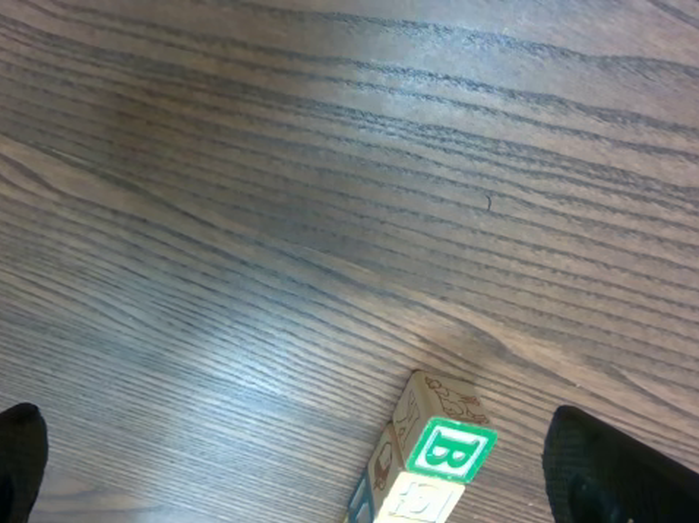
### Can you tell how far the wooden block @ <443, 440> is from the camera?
18.8 cm

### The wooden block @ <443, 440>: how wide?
4.3 cm

